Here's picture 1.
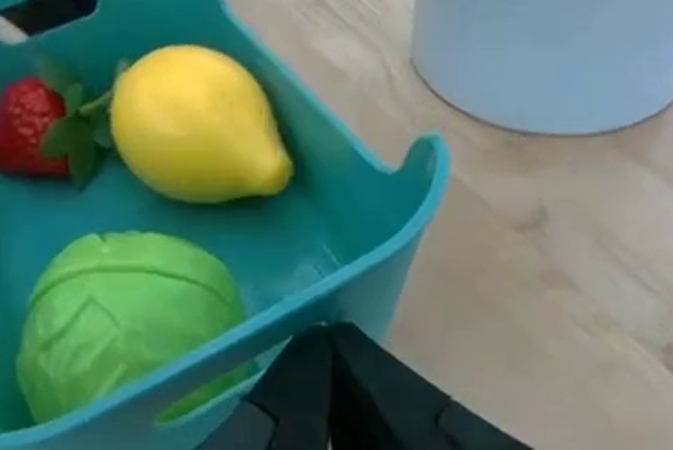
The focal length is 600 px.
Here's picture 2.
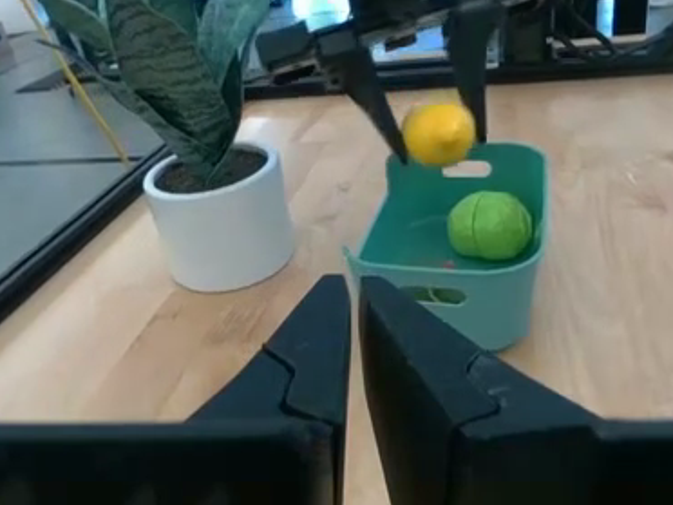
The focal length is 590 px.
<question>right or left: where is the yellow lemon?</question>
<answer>Right</answer>
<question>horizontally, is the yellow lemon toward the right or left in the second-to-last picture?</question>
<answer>Left</answer>
